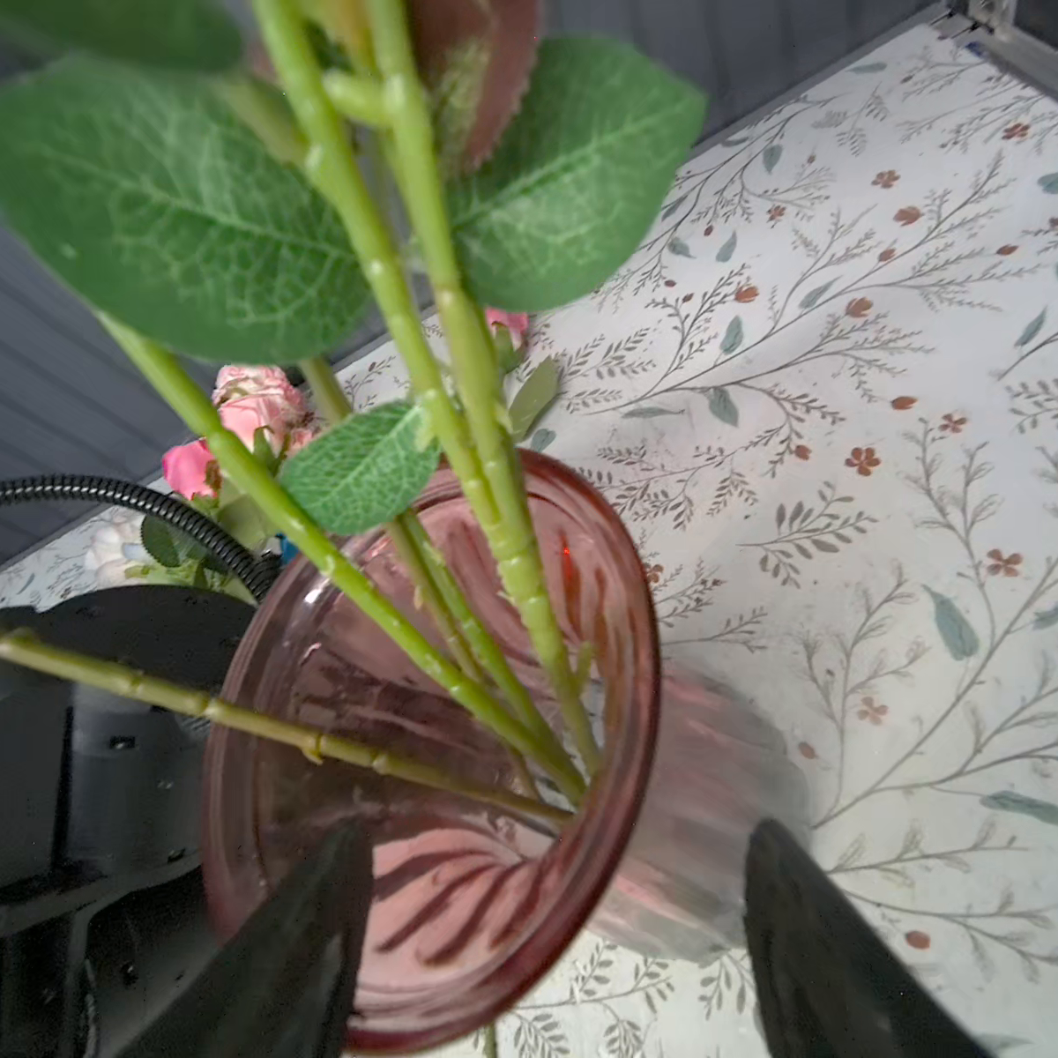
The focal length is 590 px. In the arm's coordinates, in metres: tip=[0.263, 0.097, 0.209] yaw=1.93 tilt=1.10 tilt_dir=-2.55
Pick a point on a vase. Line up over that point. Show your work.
Vase: at (311, 644)
Spot straight below the gripper: (752, 900)
Gap right in the image ≈ -0.059 m
Gap up in the image ≈ 0.041 m
Image right, in the arm's axes = (cos(yaw), sin(yaw)) = (cos(1.93), sin(1.93)) = (-0.352, 0.936)
Image up, in the arm's axes = (-sin(yaw), cos(yaw)) = (-0.936, -0.352)
Move = gap right · image right + gap up · image up = -0.059 · (-0.352, 0.936) + 0.041 · (-0.936, -0.352) = (-0.018, -0.070) m
Target = tip + move = (0.263, 0.097) + (-0.018, -0.070) = (0.245, 0.027) m
Length of the move = √((-0.018)² + (-0.070)²) = 0.072 m
Lined up before moving (within 0.02 m)? 0.072 ≥ 0.02, so no
